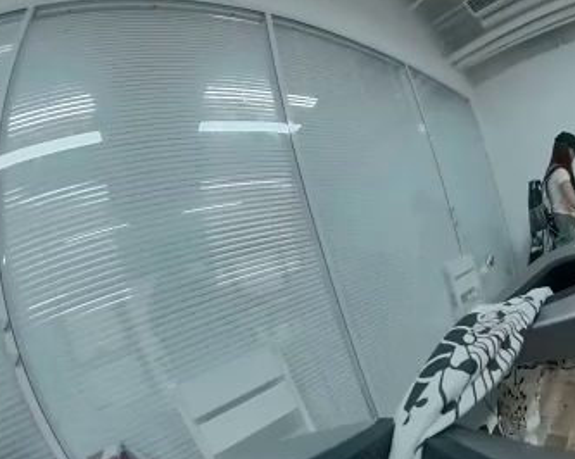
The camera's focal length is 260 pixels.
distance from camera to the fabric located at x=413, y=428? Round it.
6 cm
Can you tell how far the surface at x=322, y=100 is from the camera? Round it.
131 cm
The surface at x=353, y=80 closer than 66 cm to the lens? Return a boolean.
False
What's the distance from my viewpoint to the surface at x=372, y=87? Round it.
152 cm
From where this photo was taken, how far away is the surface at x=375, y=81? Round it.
155 cm
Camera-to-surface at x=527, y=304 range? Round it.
9 cm
